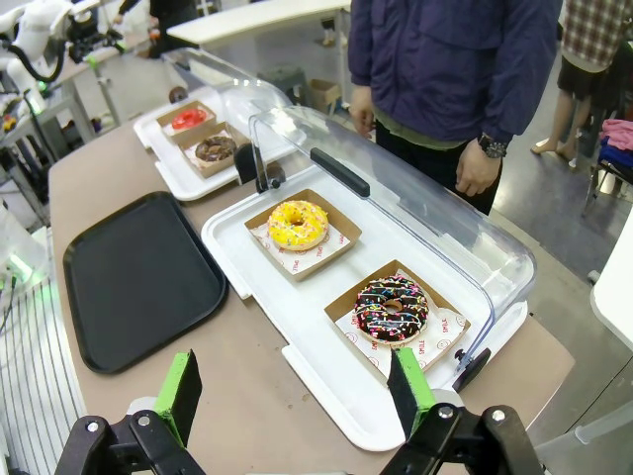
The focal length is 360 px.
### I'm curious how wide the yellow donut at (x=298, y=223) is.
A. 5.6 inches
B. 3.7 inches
B. 3.7 inches

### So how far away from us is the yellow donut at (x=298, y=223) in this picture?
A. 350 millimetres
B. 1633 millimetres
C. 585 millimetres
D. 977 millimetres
C. 585 millimetres

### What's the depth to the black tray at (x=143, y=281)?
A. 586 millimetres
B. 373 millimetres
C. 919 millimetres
A. 586 millimetres

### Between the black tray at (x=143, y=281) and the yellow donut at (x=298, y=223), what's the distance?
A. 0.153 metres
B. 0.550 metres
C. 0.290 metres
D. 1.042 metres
C. 0.290 metres

